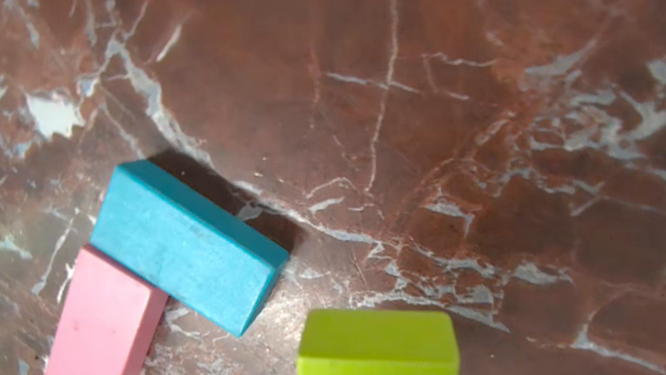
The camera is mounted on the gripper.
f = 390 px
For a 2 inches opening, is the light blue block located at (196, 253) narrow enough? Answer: yes
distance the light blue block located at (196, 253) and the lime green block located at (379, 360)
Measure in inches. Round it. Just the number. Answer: 3
